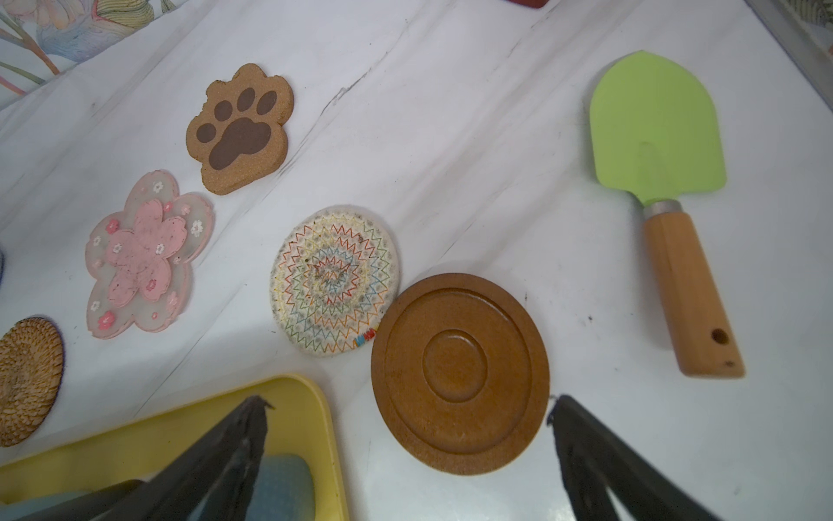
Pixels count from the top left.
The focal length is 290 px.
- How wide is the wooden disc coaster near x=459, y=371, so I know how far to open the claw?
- About 4.3 inches.
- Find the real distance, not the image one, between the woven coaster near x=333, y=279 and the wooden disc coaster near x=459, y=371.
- About 4.2 inches.
